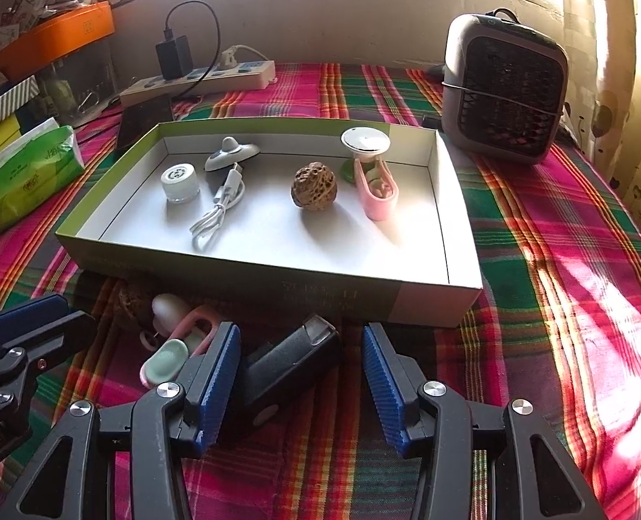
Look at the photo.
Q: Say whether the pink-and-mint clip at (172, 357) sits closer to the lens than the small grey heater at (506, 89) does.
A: yes
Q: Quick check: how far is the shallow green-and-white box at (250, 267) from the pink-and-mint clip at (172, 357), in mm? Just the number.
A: 52
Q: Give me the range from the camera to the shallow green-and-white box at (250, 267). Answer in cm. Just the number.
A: 12.9
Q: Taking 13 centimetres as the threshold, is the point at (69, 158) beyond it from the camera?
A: yes
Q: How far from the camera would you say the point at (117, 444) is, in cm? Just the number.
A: 5.9
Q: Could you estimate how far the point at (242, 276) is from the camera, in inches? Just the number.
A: 5.3
